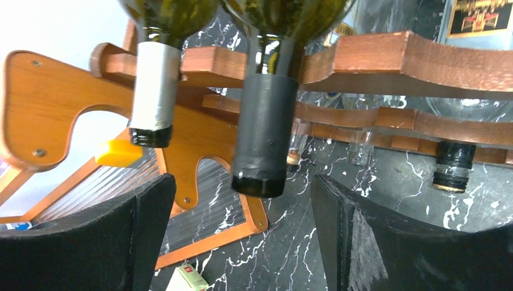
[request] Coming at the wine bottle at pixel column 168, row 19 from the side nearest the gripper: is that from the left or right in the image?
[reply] right
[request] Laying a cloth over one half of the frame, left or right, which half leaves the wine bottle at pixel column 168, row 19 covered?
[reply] left
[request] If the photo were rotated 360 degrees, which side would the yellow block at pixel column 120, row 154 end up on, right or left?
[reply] left
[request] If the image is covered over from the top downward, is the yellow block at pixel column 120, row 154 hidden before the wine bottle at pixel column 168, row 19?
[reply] no
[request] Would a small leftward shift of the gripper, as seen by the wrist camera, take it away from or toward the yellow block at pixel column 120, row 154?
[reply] toward
